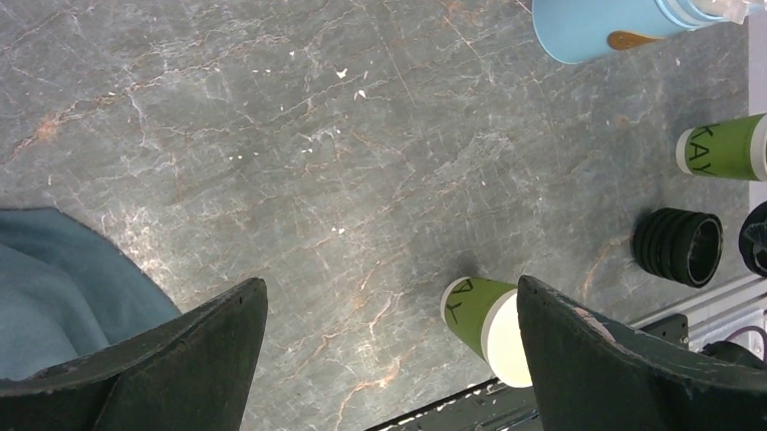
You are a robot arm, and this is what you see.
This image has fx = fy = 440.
In 3D, how far are the fingertips from the blue cloth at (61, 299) (millimeters)? Just the number.
237
